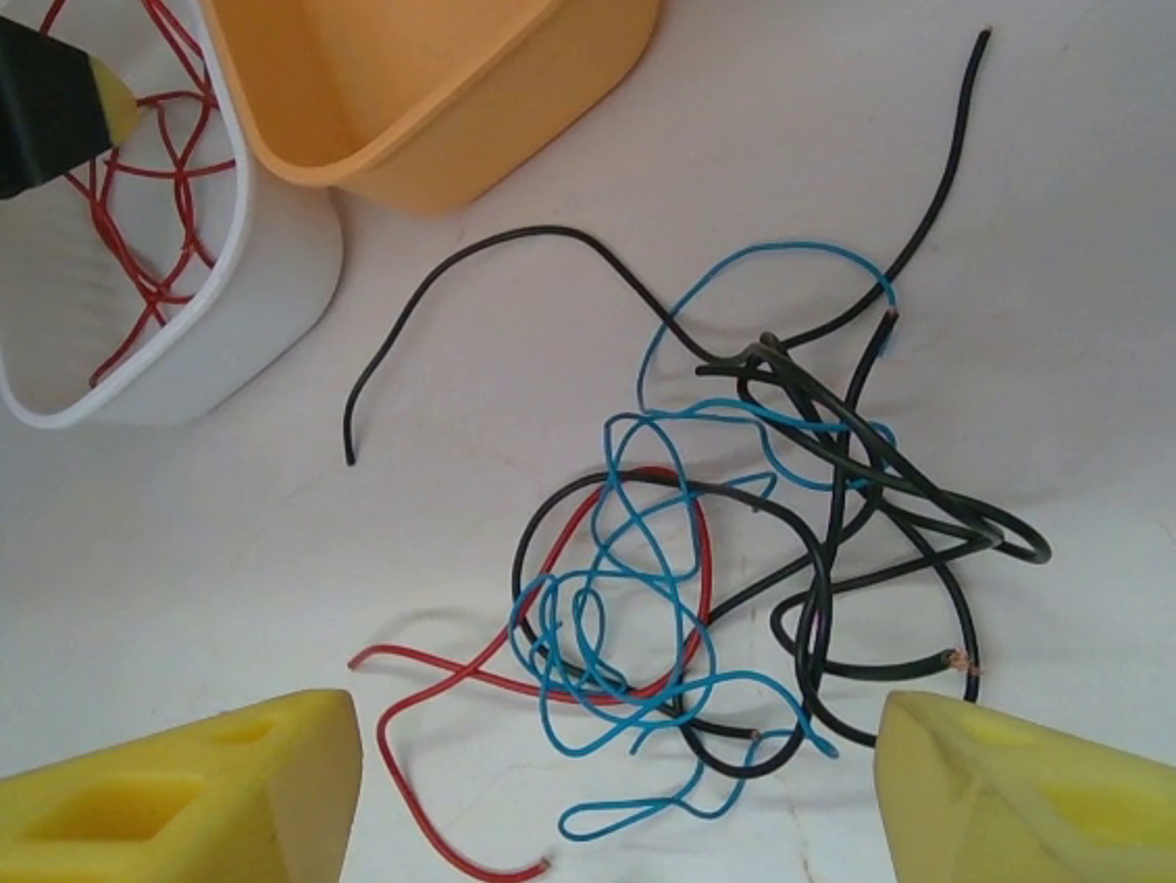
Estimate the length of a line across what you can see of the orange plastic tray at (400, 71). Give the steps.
Real size ≈ 14.9 cm
Edges: (229, 77), (623, 77)
Apparent size = 623 - 229 = 394 px
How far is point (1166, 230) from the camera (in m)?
0.218
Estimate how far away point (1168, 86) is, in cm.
22.3
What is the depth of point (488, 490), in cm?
30.5
